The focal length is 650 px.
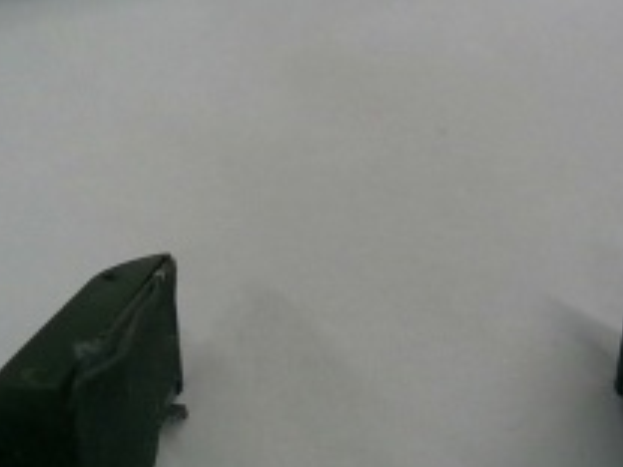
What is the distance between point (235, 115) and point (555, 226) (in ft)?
0.22

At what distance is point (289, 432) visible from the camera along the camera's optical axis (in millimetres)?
102

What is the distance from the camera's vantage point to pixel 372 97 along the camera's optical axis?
138mm

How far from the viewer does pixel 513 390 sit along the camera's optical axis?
0.338 feet

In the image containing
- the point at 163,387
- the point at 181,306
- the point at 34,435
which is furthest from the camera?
the point at 181,306

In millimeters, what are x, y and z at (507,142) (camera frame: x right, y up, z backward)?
(40, 18, -130)

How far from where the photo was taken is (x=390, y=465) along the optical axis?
0.10 m

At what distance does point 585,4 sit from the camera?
0.15 meters

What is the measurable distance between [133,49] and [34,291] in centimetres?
6.1

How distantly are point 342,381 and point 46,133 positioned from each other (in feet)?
0.27

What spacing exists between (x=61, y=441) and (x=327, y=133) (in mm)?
86

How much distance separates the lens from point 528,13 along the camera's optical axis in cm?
14.9

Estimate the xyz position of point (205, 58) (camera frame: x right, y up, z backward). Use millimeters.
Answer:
(-23, 38, -146)

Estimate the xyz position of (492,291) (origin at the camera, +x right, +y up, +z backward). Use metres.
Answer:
(0.032, -0.010, -0.112)

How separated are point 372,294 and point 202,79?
2.48 inches

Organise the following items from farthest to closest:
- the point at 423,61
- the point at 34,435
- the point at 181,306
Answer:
the point at 423,61, the point at 181,306, the point at 34,435

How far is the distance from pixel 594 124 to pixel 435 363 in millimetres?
63

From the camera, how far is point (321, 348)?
0.357 feet

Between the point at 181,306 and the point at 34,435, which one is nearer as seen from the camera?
the point at 34,435

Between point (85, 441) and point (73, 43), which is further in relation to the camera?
point (73, 43)

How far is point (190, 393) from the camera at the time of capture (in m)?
0.11

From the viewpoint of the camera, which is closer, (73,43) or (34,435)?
(34,435)

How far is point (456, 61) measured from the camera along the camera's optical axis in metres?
0.14
